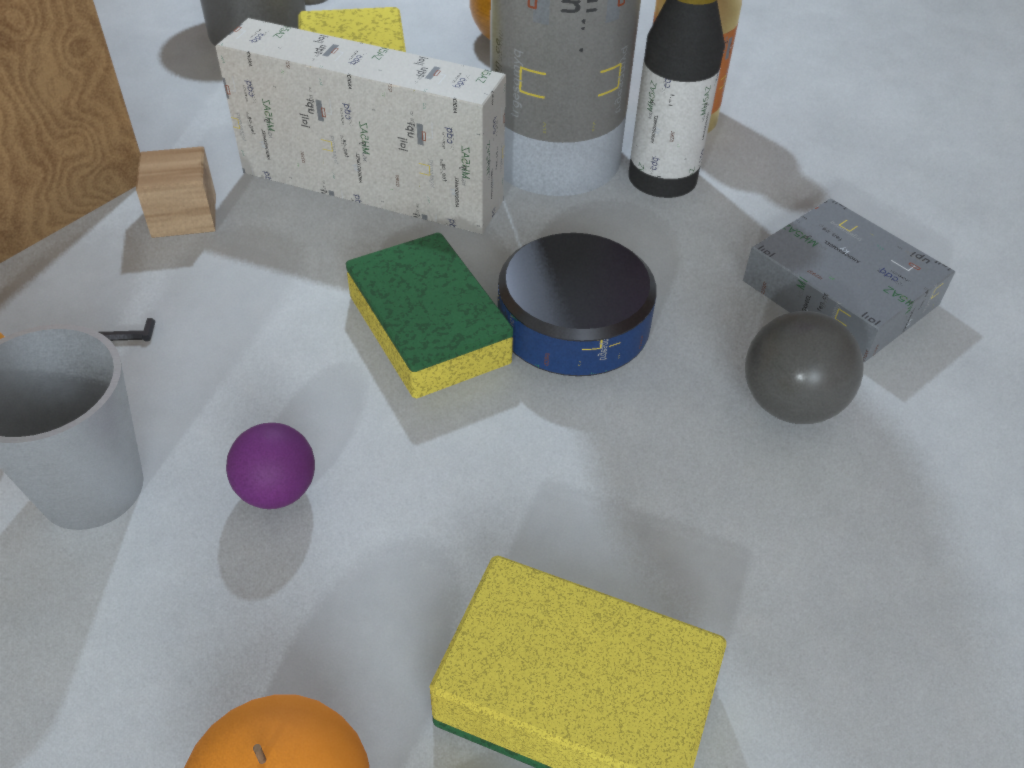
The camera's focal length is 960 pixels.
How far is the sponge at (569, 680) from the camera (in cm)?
35.6
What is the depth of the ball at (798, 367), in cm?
44.7
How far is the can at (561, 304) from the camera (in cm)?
50.5
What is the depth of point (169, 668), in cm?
39.6
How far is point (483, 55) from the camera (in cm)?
73.4
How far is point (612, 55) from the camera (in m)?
0.555
